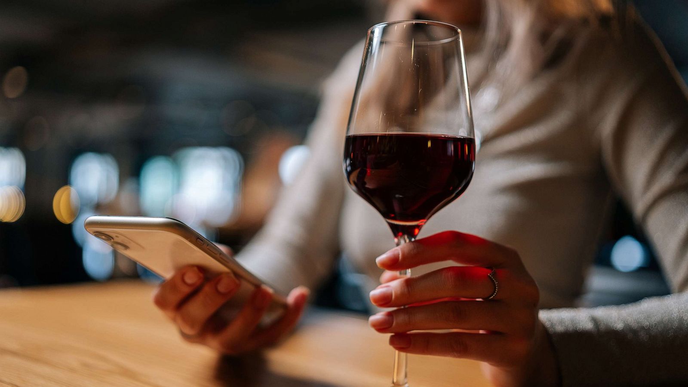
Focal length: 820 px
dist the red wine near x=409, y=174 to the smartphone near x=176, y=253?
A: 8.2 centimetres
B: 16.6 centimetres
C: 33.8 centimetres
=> B
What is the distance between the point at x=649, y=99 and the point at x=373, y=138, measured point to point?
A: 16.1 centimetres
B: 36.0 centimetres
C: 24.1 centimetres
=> B
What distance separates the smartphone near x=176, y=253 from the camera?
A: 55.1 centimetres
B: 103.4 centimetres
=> A
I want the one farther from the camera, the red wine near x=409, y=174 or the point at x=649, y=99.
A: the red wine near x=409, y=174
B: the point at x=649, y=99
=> B
